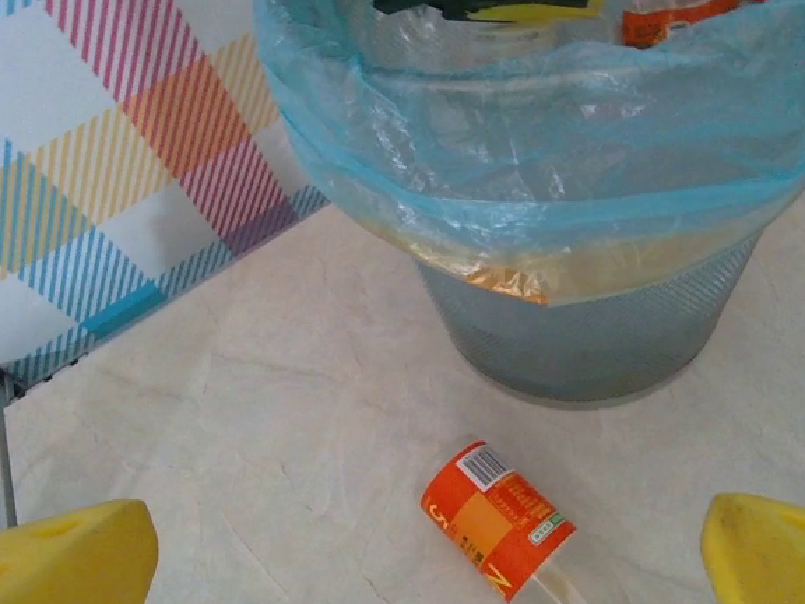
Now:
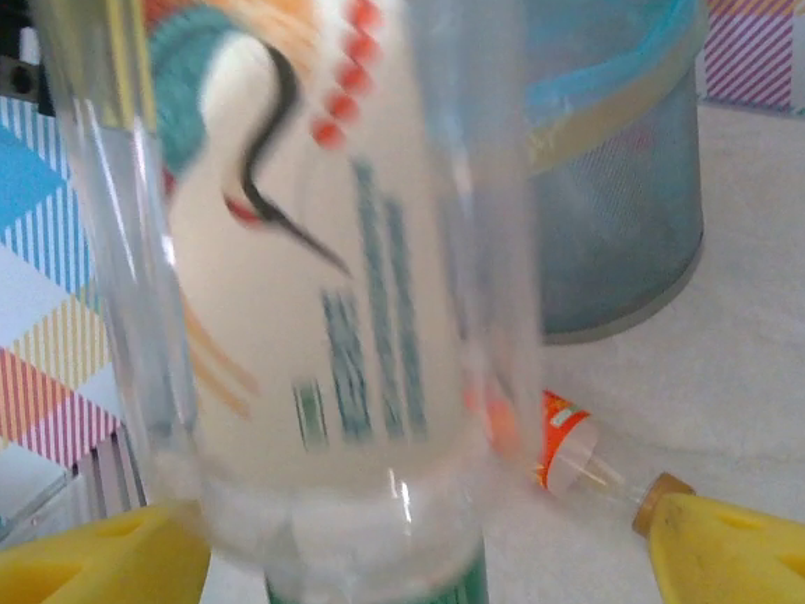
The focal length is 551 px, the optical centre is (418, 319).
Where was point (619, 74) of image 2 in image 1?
[752, 196]
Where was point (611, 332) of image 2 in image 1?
[599, 405]
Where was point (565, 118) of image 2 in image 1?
[665, 236]
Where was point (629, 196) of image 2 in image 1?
[679, 295]
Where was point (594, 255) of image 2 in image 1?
[615, 344]
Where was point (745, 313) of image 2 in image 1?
[747, 421]
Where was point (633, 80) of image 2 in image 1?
[763, 203]
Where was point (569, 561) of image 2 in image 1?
out of view
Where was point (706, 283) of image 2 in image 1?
[710, 371]
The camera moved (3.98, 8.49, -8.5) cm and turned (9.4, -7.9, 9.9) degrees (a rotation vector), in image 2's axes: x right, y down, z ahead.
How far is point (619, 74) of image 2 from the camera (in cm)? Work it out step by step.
Match in image 1: (752, 196)
Lens distortion: small
Corrected for the turn = (752, 196) rotated by (-9.4, 7.9, -9.9) degrees = (831, 215)
Disparity in x = 831 - 619 = 212 px
Pixels from centre = 831 - 418 = 413 px
Depth = (focal length * move right - pixels from centre * move ahead) / disparity = (551 * 3.98 - 413 * (-8.5)) / 212 = (2192.98 - (-3510.5)) / 212 = 5703.48 / 212 = 26.9 cm
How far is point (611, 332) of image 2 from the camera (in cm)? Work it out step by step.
Match in image 1: (599, 405)
Lens distortion: small
Corrected for the turn = (599, 405) rotated by (-9.4, 7.9, -9.9) degrees = (718, 466)
Disparity in y = 466 - 332 = 134 px
Pixels from centre = 466 - 319 = 147 px
Depth = (focal length * move down - pixels from centre * move ahead) / disparity = (551 * 8.49 - 147 * (-8.5)) / 134 = (4677.99 - (-1249.5)) / 134 = 5927.49 / 134 = 44.2 cm
